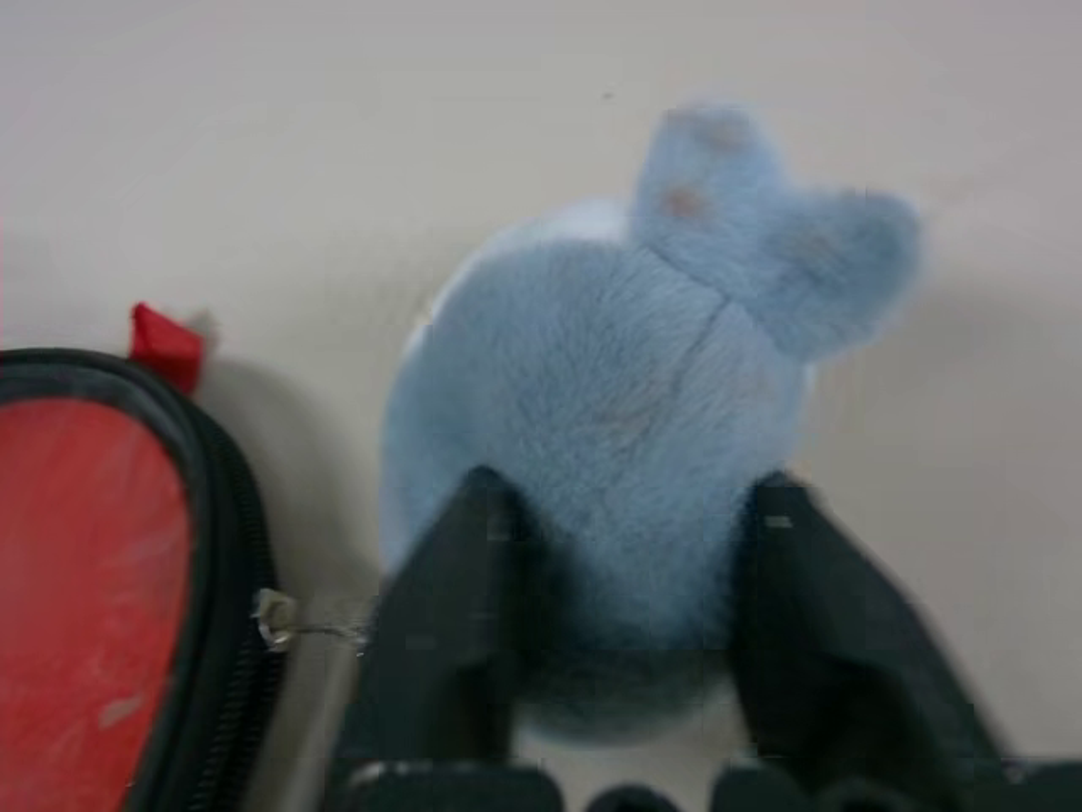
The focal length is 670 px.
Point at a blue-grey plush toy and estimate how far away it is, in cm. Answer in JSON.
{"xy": [617, 356], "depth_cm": 7.9}
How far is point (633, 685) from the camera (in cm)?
8.3
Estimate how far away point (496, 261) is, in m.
0.09
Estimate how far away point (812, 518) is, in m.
0.07
